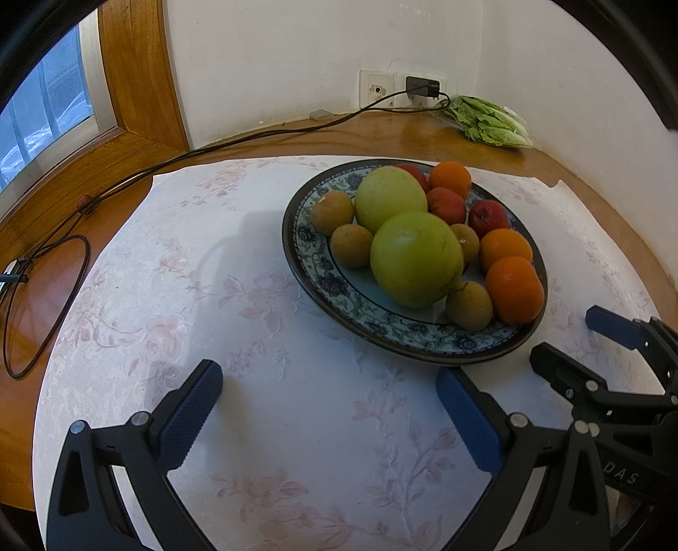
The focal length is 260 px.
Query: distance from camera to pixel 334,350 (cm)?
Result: Estimated at 11.9 cm.
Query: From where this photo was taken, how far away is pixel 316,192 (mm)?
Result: Depth: 177 mm.
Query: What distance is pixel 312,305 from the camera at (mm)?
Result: I'd say 135 mm.
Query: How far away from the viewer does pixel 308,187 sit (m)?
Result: Close to 0.175 m.
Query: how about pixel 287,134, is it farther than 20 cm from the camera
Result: yes
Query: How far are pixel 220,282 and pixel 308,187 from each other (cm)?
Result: About 9.0 cm, straight-line.
